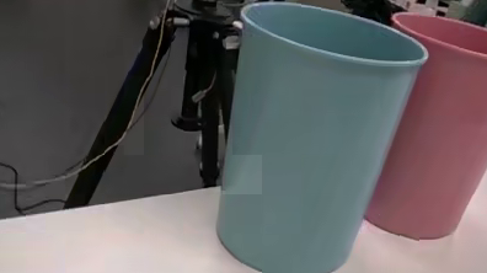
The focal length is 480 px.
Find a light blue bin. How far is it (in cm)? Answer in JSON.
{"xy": [314, 146], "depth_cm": 38.9}
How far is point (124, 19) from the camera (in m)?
4.05
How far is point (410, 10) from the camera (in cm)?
256.8
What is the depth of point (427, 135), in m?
0.50
